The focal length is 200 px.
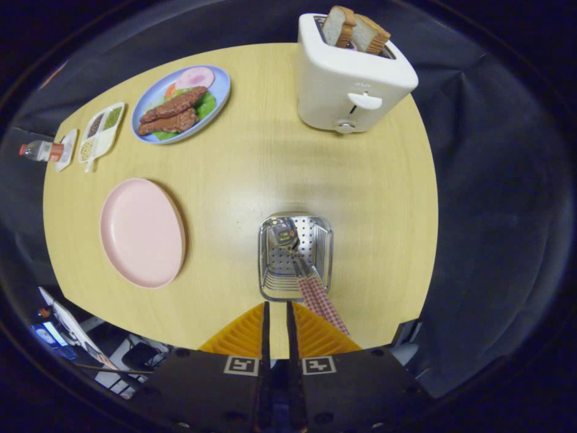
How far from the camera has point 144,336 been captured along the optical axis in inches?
11.24

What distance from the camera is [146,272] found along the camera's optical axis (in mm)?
284

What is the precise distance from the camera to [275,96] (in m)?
0.289

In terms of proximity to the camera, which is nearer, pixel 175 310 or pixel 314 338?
pixel 314 338

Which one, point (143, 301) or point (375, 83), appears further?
point (143, 301)

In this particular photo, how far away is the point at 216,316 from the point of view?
0.303 m

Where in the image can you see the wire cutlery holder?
(322, 250)

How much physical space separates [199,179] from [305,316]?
0.914ft

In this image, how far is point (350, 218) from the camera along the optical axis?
0.309m

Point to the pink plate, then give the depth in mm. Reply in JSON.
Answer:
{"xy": [142, 232], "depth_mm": 283}

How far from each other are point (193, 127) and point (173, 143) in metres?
0.068

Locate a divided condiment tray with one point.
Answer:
[101,130]

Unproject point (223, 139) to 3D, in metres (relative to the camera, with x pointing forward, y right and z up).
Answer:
(0.292, -0.108, 0.148)

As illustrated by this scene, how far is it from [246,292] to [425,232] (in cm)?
35.6

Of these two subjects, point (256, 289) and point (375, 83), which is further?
point (256, 289)

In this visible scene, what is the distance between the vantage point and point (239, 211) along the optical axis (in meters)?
0.300

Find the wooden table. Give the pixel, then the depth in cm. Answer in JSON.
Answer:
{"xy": [255, 161], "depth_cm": 29.8}

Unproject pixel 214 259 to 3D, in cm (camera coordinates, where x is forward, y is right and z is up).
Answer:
(30.0, -12.1, -8.1)

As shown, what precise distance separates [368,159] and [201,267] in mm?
352

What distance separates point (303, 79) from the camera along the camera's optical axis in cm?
18.0

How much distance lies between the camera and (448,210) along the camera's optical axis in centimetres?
39.0

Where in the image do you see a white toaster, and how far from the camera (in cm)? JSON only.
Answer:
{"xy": [349, 82], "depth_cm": 14.4}

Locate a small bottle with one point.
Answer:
(41,150)
